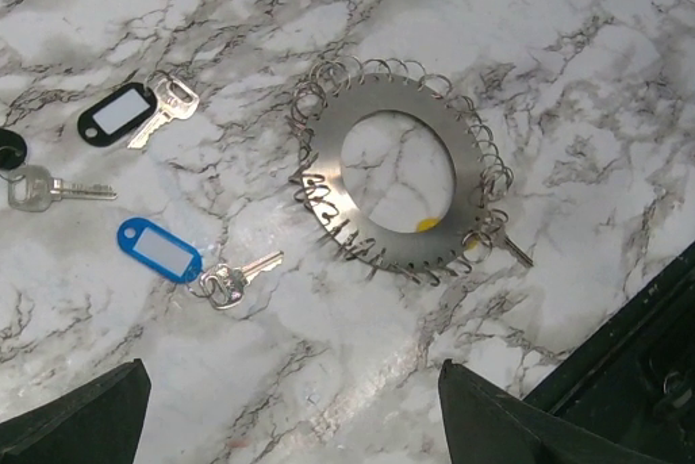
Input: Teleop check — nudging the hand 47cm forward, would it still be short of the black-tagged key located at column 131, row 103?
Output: No.
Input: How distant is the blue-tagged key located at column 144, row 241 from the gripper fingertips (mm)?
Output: I estimate 173mm.
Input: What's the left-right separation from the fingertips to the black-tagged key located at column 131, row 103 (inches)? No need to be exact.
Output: About 4in to the left, I think.
